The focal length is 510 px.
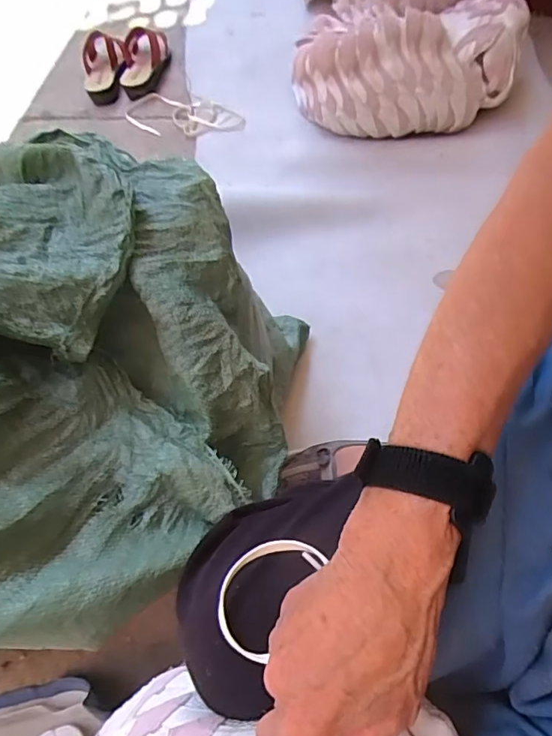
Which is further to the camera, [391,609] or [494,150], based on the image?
[494,150]

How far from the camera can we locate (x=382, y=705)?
0.676 feet

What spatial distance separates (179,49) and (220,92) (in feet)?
0.610

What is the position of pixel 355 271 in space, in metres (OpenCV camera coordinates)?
(0.152, -0.170, 0.955)

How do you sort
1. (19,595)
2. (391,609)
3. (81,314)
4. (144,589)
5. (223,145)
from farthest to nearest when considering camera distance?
(223,145) > (81,314) > (144,589) > (19,595) > (391,609)

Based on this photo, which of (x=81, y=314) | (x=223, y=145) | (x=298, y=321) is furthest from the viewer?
(x=223, y=145)

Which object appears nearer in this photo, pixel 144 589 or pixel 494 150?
pixel 144 589

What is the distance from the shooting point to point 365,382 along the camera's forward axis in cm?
84.1

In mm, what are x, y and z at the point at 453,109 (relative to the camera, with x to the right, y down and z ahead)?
(368, -519, 1061)

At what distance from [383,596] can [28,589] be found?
0.946ft

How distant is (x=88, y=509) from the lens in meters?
0.471

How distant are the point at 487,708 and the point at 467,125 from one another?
3.640 feet

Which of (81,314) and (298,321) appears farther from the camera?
(298,321)

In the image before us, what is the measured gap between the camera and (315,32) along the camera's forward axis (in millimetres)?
1207

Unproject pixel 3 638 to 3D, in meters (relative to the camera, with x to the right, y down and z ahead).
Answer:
(-0.174, 0.178, 0.347)

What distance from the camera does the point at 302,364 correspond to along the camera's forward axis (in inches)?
32.41

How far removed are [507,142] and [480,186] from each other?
138 mm

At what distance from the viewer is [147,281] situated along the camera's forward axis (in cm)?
51.9

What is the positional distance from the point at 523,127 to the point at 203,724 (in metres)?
1.221

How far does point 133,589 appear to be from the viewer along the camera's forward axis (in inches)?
16.26

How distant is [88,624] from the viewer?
0.389 meters

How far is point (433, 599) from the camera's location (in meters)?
0.205

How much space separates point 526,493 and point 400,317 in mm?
679
